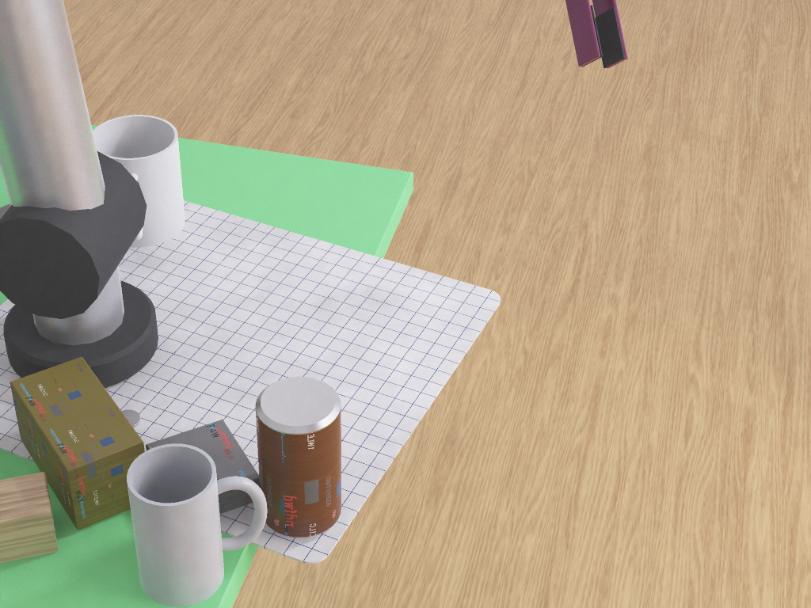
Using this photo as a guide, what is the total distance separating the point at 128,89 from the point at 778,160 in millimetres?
1514

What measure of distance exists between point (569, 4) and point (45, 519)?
1.847 ft

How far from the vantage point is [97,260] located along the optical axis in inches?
46.79

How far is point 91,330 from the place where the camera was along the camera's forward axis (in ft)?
4.152

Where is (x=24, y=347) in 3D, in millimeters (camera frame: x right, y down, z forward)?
(-342, 40, 1266)

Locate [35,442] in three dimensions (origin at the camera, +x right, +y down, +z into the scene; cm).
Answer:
(-30.8, 11.6, 117.1)

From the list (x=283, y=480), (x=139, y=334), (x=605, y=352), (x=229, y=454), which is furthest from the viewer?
(x=605, y=352)

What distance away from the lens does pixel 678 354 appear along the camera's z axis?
8.536ft

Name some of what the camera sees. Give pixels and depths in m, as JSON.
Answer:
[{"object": "box", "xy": [77, 439], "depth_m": 1.125}]

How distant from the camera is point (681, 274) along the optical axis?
2.802 metres

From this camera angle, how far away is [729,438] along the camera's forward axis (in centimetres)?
242.2

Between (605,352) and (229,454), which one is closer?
(229,454)

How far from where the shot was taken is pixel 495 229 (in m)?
2.912

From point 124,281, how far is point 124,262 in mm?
33

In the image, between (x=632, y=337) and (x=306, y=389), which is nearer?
(x=306, y=389)

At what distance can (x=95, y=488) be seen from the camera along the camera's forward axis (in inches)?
44.26

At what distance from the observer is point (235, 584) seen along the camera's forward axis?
43.91 inches

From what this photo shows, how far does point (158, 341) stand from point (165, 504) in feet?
1.118
